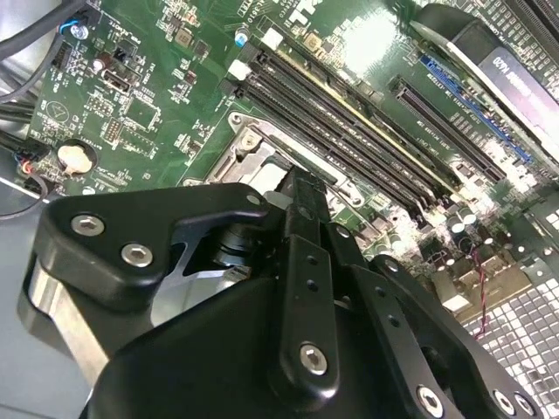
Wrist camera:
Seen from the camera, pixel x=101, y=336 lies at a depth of 6.5 cm.
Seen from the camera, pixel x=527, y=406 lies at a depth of 8.2 cm.
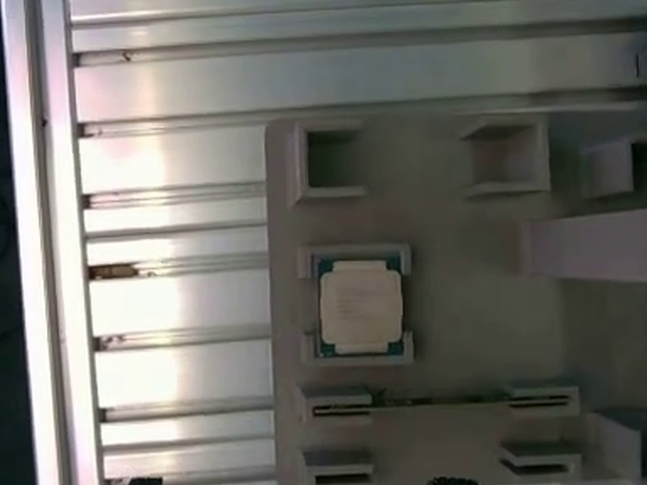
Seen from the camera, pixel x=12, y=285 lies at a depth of 112.6 cm.
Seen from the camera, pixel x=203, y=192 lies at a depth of 36.7 cm.
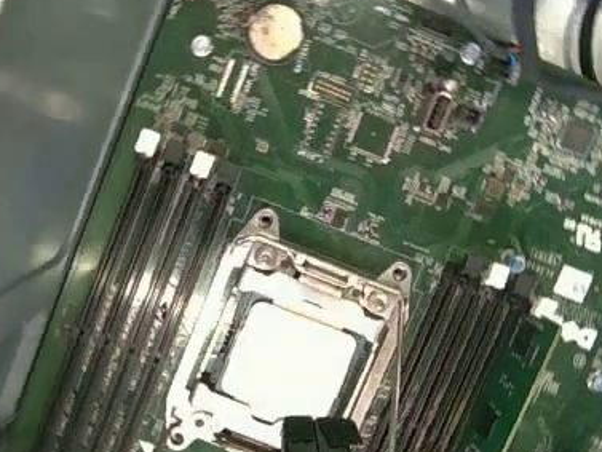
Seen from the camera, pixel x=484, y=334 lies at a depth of 25.4 cm.
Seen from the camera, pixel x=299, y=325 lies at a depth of 24.5 cm.
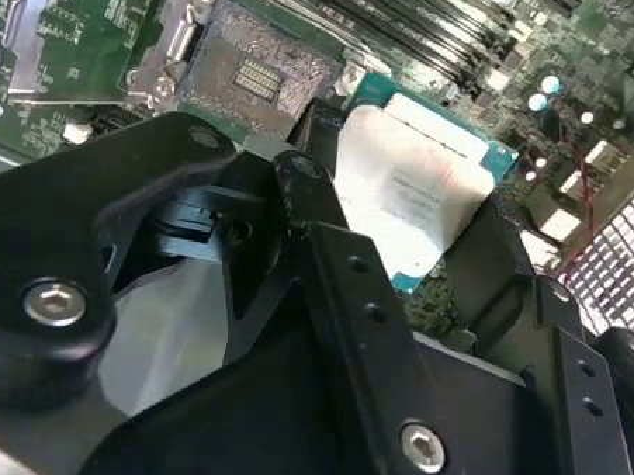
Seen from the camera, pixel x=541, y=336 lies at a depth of 10.3 cm.
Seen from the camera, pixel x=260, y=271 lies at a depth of 10.9 cm.
